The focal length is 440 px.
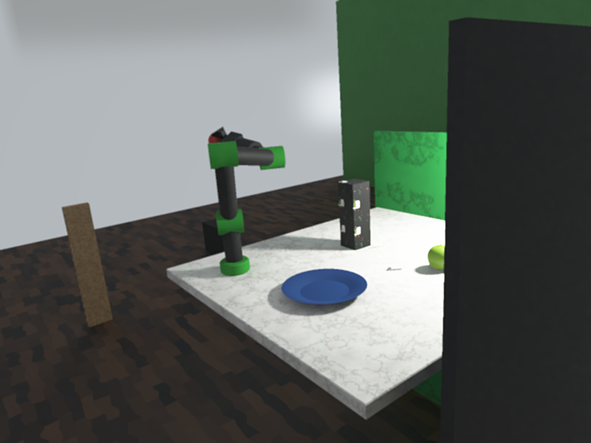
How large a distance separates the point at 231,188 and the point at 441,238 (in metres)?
0.716

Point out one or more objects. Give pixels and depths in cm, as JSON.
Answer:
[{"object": "box", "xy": [354, 213], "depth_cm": 137.2}, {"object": "plate", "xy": [324, 286], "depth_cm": 115.2}]

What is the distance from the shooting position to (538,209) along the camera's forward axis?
1.947 feet

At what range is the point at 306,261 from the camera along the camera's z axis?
1.347 meters

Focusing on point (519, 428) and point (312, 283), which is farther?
point (312, 283)

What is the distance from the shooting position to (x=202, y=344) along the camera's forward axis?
8.118 ft

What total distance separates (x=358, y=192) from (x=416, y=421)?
1.033 meters

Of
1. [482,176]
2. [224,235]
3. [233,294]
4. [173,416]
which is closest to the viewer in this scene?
[482,176]

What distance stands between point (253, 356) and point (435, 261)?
1.419 meters

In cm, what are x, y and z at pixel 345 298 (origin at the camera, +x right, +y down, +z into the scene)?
(11.9, 18.4, 105.5)

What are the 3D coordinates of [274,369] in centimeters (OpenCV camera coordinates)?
(-10.4, 73.4, 219.7)

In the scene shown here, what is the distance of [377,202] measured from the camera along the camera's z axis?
6.226 feet

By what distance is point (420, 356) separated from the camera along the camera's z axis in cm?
82.6

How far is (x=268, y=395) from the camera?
2009mm

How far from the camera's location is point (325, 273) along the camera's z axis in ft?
3.961

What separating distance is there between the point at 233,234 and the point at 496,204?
33.17 inches

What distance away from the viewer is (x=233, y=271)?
1.264m

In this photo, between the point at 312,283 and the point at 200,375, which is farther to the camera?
the point at 200,375
